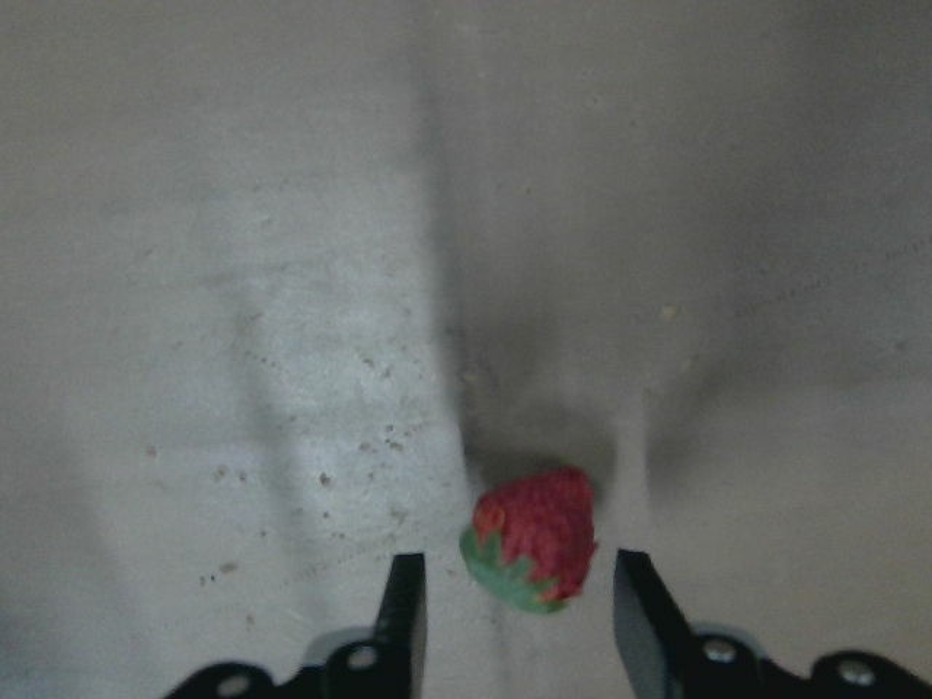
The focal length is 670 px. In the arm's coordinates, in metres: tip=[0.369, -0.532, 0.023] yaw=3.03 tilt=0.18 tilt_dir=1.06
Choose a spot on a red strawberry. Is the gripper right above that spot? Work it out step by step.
Red strawberry: pixel (529, 546)
Going straight down, the gripper lands at: (520, 598)
Error right in the image ≈ 0.002 m
Error up in the image ≈ 0.013 m
Image right, in the arm's axes = (cos(yaw), sin(yaw)) = (cos(3.03), sin(3.03)) = (-0.994, 0.111)
Image up, in the arm's axes = (-sin(yaw), cos(yaw)) = (-0.111, -0.994)
Move = error right · image right + error up · image up = 0.002 · (-0.994, 0.111) + 0.013 · (-0.111, -0.994) = (-0.003, -0.013) m
Target = tip + move = (0.369, -0.532) + (-0.003, -0.013) = (0.366, -0.545) m
Length of the move = √((-0.003)² + (-0.013)²) = 0.013 m
Lined up (within 0.02 m)? 0.013 < 0.02, so yes
